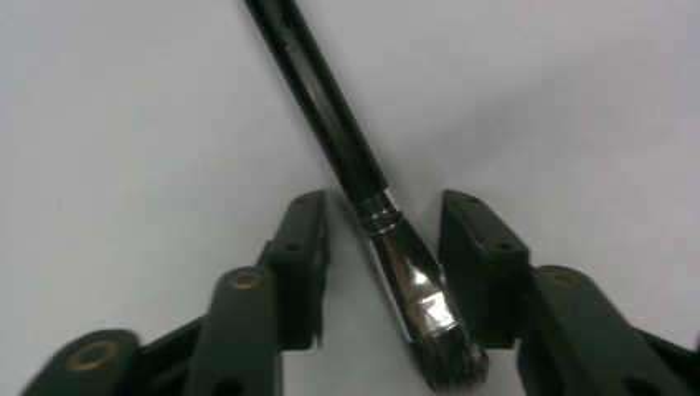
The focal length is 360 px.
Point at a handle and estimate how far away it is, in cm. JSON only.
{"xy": [278, 17], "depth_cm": 8.9}
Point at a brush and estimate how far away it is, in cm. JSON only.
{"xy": [451, 357], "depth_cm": 10.3}
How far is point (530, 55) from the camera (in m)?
0.10
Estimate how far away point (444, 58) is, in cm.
10.1
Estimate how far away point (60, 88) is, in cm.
10.2
